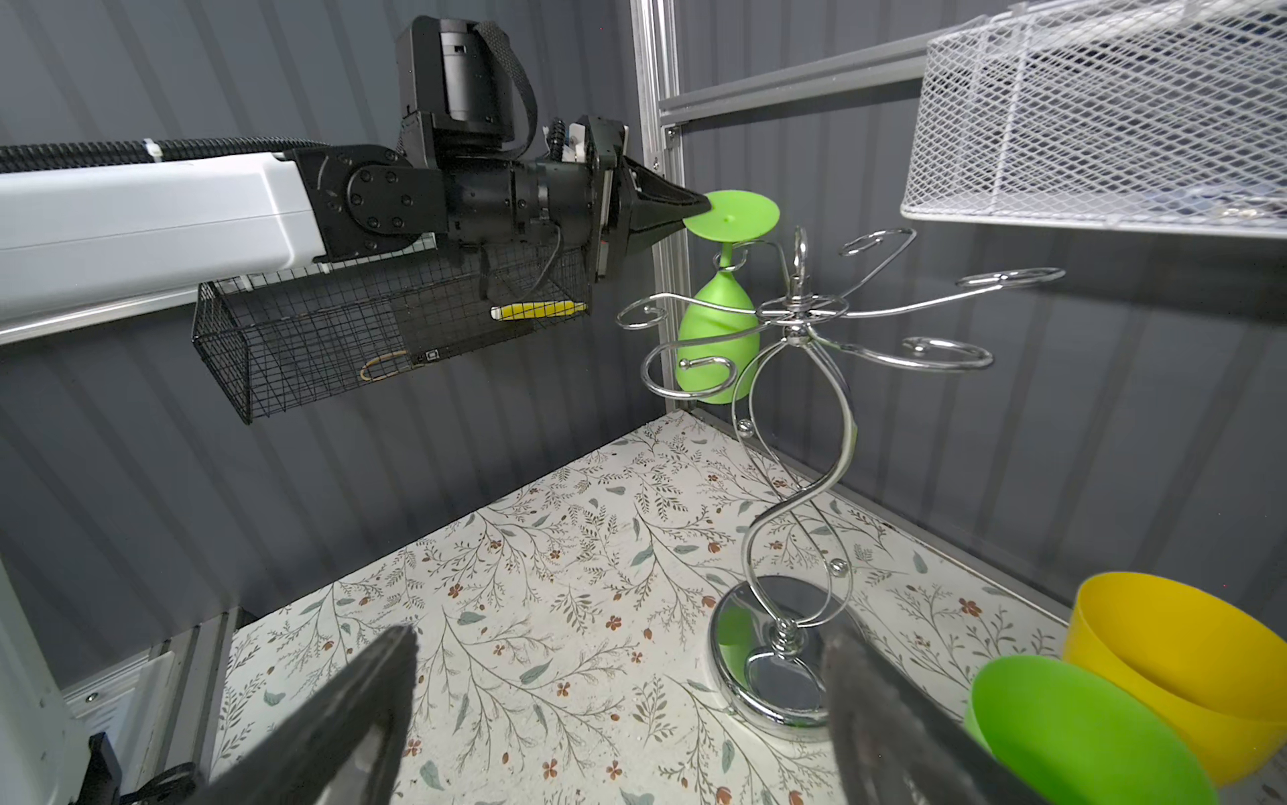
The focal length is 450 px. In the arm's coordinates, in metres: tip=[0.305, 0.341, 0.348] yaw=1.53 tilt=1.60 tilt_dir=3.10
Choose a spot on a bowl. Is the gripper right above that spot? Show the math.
Bowl: pixel (1141, 647)
Going straight down, the gripper lands: below the image
Gap right in the image ≈ 0.309 m
Gap up in the image ≈ 0.128 m
Image right, in the arm's axes = (cos(yaw), sin(yaw)) = (cos(1.53), sin(1.53)) = (0.041, 0.999)
Image up, in the arm's axes = (-sin(yaw), cos(yaw)) = (-0.999, 0.041)
Move = gap right × image right + gap up × image up = 0.309 × (0.041, 0.999) + 0.128 × (-0.999, 0.041) = (-0.115, 0.314) m
Target = tip + move = (0.305, 0.341) + (-0.115, 0.314) = (0.190, 0.655) m
Length of the move = √((-0.115)² + 0.314²) = 0.334 m
Lined up (within 0.02 m)? 0.334 ≥ 0.02, so no
